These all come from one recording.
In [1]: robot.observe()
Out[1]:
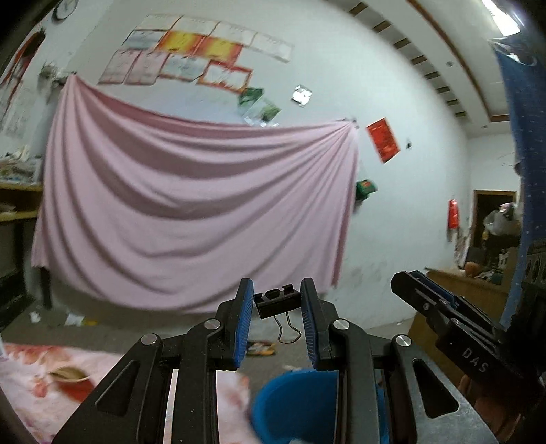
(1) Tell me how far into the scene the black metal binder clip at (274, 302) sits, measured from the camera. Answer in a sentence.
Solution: The picture puts the black metal binder clip at (274, 302) at a depth of 4.2 inches.
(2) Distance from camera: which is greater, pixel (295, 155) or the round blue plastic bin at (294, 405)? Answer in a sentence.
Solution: Of pixel (295, 155) and the round blue plastic bin at (294, 405), the more remote from the camera is pixel (295, 155).
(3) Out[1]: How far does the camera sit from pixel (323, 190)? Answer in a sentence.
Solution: From the lens, pixel (323, 190) is about 47.4 inches away.
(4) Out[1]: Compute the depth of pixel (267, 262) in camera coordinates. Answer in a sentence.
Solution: The distance from the camera to pixel (267, 262) is 42.9 inches.
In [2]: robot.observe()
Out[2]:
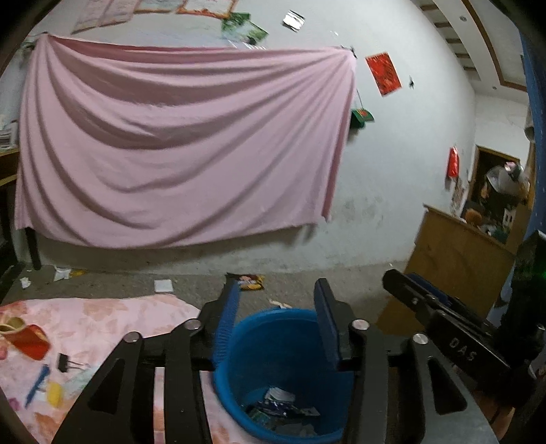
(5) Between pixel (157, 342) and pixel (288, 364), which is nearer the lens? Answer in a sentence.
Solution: Depth-wise, of pixel (288, 364) and pixel (157, 342), the nearer is pixel (157, 342).
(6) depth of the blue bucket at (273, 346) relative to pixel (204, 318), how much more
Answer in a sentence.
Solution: Depth-wise, the blue bucket at (273, 346) exceeds pixel (204, 318) by 11.9 inches.
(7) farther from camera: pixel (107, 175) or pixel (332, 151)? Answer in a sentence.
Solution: Checking pixel (107, 175) against pixel (332, 151), the farther from the camera turns out to be pixel (332, 151).
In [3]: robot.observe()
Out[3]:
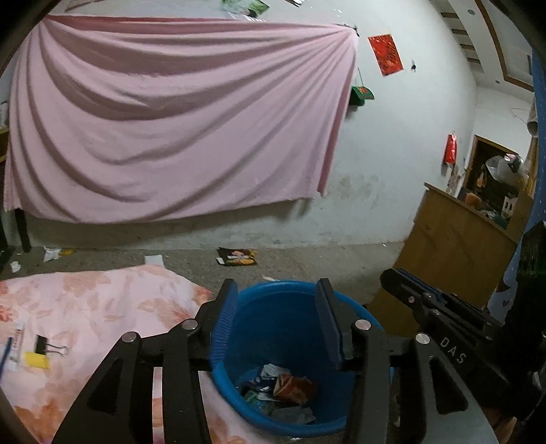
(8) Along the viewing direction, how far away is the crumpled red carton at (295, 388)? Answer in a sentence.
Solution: The crumpled red carton at (295, 388) has a depth from the camera of 14.0 inches.
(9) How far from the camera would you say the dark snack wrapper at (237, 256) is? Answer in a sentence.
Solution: The dark snack wrapper at (237, 256) is at a depth of 46.5 inches.
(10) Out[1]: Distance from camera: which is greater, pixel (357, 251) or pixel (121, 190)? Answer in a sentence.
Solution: In terms of distance to the camera, between pixel (357, 251) and pixel (121, 190) the larger belongs to pixel (357, 251).
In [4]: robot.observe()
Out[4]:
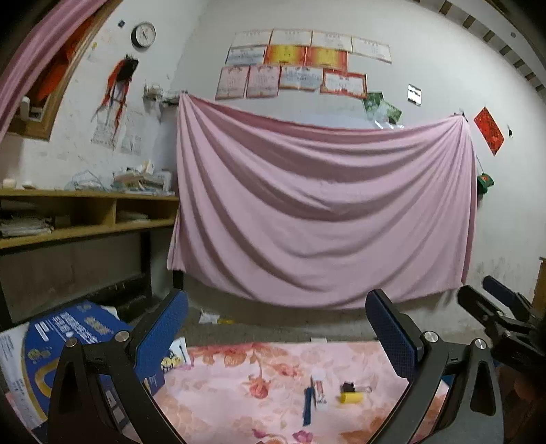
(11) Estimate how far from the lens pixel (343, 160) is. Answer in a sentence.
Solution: The depth of pixel (343, 160) is 39.8 inches.
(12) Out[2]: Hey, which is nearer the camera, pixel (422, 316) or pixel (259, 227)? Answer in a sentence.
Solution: In the depth comparison of pixel (422, 316) and pixel (259, 227), the closer one is pixel (422, 316).
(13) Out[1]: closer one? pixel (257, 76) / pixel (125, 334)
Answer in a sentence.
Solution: In the comparison between pixel (257, 76) and pixel (125, 334), the closer to the camera is pixel (125, 334).
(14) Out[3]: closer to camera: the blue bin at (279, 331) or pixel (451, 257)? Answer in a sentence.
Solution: Weighing the blue bin at (279, 331) against pixel (451, 257) for camera distance, the nearer is the blue bin at (279, 331).
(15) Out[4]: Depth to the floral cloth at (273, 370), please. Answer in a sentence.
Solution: Looking through the camera, the floral cloth at (273, 370) is about 9.9 inches away.
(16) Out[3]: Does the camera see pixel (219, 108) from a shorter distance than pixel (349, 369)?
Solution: No
